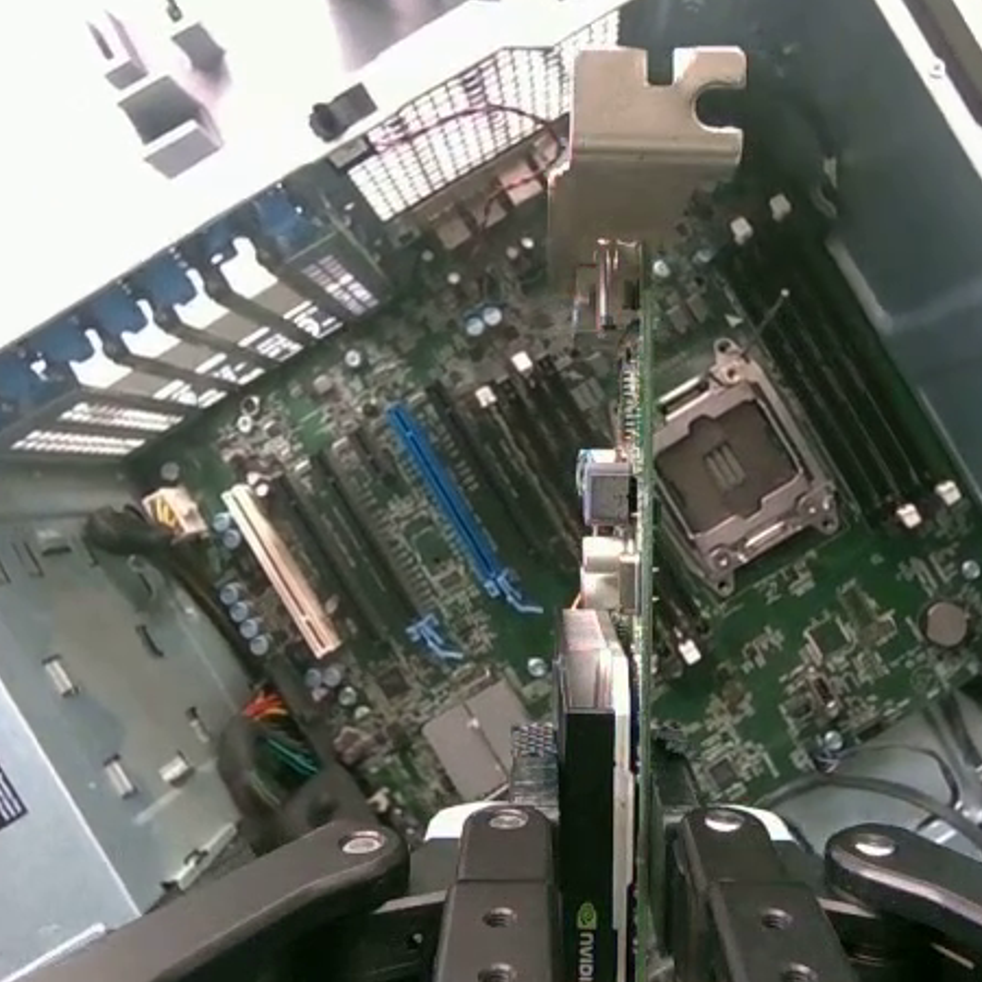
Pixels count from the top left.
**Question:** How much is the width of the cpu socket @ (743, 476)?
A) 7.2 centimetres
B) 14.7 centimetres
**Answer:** A

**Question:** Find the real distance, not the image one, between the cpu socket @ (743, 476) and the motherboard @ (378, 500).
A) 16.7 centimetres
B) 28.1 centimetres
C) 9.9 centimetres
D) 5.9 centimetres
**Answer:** A

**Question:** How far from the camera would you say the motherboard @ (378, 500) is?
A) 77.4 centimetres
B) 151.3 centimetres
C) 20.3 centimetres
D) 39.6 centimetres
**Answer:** D

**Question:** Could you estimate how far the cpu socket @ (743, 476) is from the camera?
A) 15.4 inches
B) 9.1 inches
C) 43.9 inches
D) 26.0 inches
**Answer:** A

